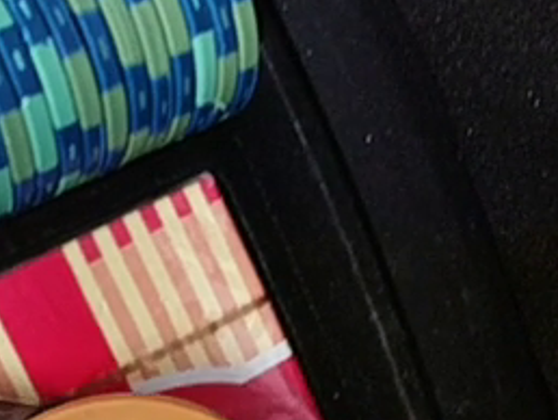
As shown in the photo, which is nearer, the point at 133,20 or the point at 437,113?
the point at 133,20

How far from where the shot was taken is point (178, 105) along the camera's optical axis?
3.93 inches

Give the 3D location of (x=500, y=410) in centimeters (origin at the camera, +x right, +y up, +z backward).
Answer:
(3.7, -3.2, -11.6)

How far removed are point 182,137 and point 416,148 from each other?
0.04 meters

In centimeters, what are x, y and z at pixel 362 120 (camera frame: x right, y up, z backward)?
(1.2, 1.3, -10.8)

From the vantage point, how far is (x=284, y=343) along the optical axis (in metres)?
0.12

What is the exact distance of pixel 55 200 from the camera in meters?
0.10

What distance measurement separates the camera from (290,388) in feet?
0.38

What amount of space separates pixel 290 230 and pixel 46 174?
0.128ft

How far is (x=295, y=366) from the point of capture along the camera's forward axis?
117 mm

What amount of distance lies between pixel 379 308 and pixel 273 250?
2.0cm

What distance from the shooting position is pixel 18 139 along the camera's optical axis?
87mm

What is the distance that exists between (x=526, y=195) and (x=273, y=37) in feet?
0.15

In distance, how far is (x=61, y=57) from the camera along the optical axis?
0.09 metres

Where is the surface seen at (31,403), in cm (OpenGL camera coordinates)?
(-3.5, -2.8, -10.0)

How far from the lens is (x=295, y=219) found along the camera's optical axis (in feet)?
0.37

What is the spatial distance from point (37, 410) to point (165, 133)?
0.04m

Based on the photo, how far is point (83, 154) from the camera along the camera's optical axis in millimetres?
96

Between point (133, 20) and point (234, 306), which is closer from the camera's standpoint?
point (133, 20)

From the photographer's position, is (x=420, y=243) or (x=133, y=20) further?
(x=420, y=243)
